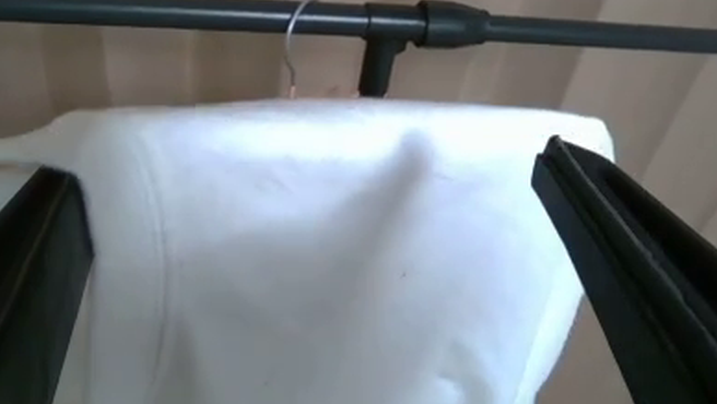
**What distance is the point at column 675, row 2 from the camera at in millimeters?**
837 millimetres

**What's the distance to the point at column 664, row 142 from the camera position in millimeters?**
994 millimetres

**So how far away from us is the point at column 625, row 117 in this picture in millimeters?**
930 millimetres

